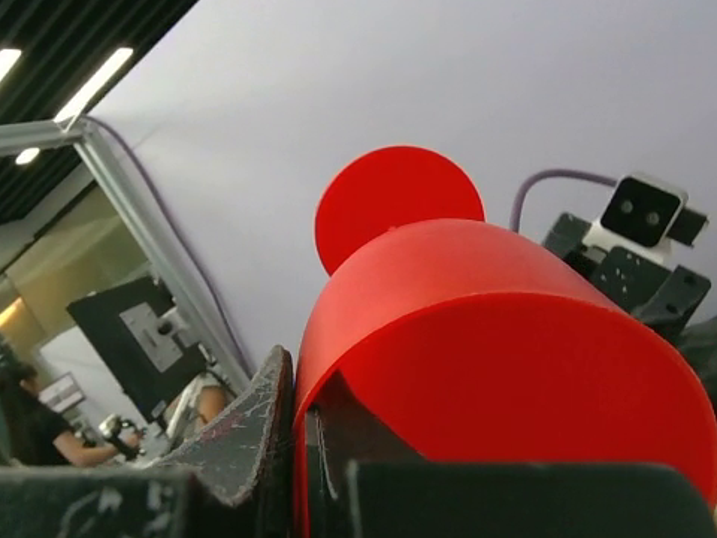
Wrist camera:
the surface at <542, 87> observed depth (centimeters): 67.9
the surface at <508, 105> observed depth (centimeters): 69.8
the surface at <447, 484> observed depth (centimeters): 3.4
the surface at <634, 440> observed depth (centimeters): 13.1
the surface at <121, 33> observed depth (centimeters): 295.7
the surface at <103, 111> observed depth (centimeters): 89.1
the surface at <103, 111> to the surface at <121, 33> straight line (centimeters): 243.1
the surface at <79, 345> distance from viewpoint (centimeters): 351.5
